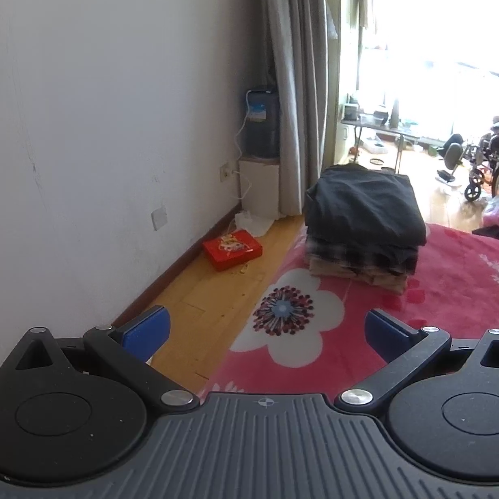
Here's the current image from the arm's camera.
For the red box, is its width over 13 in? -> No
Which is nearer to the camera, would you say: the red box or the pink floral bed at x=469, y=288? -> The pink floral bed
